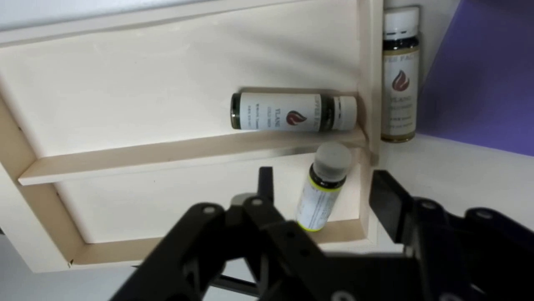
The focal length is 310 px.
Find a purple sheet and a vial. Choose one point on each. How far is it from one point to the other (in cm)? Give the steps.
Purple sheet: pixel (477, 93), depth ≈ 19.9 cm
Vial: pixel (401, 18), depth ≈ 16.2 cm
Offset in the image plane ≈ 7.3 cm
Depth offset = 19.9 − 16.2 = 3.7 cm
Straight-line distance = √(offset in the image plane² + depth offset²) = √(7.3² + 3.7²) = 8.2 cm
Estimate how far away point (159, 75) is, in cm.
19.8
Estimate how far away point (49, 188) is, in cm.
23.9
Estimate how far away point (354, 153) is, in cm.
22.0
